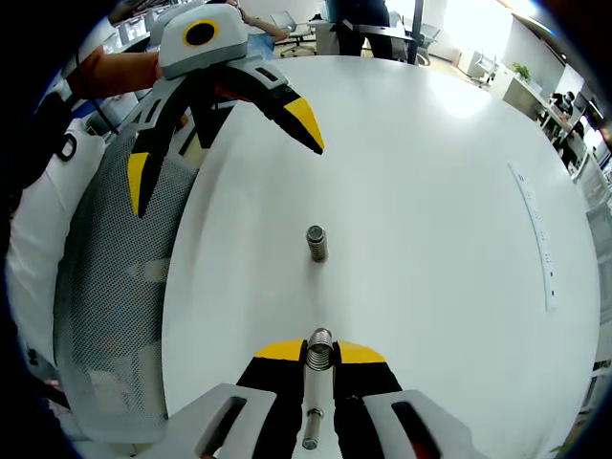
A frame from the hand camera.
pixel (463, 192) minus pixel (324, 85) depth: -11.0 cm
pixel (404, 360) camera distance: 16.5 cm
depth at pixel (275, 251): 21.4 cm
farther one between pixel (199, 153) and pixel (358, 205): Pixel (199, 153)
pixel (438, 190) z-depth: 22.8 cm
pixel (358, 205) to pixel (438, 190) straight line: 11.8 cm
